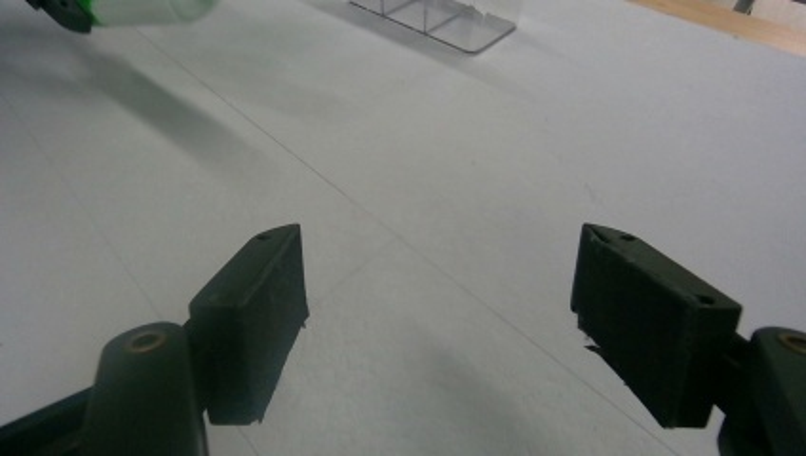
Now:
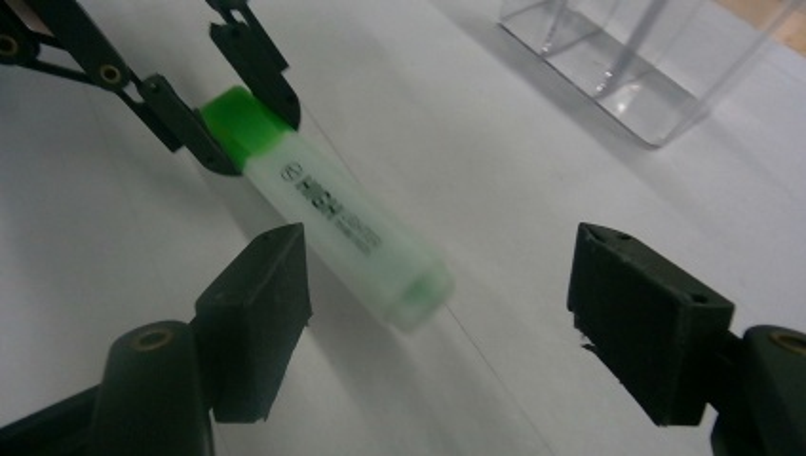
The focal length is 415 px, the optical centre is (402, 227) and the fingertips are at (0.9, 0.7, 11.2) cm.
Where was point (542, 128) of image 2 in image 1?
[387, 57]
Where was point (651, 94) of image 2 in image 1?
[469, 22]
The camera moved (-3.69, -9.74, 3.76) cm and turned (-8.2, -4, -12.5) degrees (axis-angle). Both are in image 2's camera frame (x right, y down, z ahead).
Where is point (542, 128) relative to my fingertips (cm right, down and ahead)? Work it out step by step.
In image 1: (387, 57)
Lens distortion: small
Corrected for the turn = (387, 57) rotated by (8.2, 4, 12.5) degrees = (463, -13)
Disparity in y = -13 − 128 = -141 px
Pixels from centre = -13 − 227 = -240 px
Depth = (focal length × move down − pixels from centre × move ahead) / disparity = (415 × (-9.74) − (-240) × 3.76) / (-141) = (-4042.1 − (-902.4)) / (-141) = -3139.7 / (-141) = 22.3 cm
Right of the camera = (x − centre x) × depth / focal length = (542 − 402) × 22.3 / 415 = 7.5 cm
Down from the camera = (y − centre y) × depth / focal length = (128 − 227) × 22.3 / 415 = -5.3 cm
Offset = (right, down, depth) − fingertips = (7.5, -5.3, 22.3) − (0.9, 0.7, 11.2) = (6.6, -6.0, 11.1) cm
Would the fingertips close on that exact spot? no
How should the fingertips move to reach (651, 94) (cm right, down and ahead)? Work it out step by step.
In image 1: (469, 22)
Lens distortion: small
Corrected for the turn = (469, 22) rotated by (8.2, 4, 12.5) degrees = (561, -37)
Disparity in y = -37 − 94 = -131 px
Pixels from centre = -37 − 227 = -264 px
Depth = (focal length × move down − pixels from centre × move ahead) / disparity = (415 × (-9.74) − (-264) × 3.76) / (-131) = (-4042.1 − (-992.64)) / (-131) = -3049.46 / (-131) = 23.3 cm
Right of the camera ≈ 14.1 cm
Down from the camera ≈ -7.6 cm
Offset = (right, down, depth) − fingertips = (14.1, -7.6, 23.3) − (0.9, 0.7, 11.2) = (13.2, -8.3, 12.1) cm
Would the fingertips close on that exact spot? no
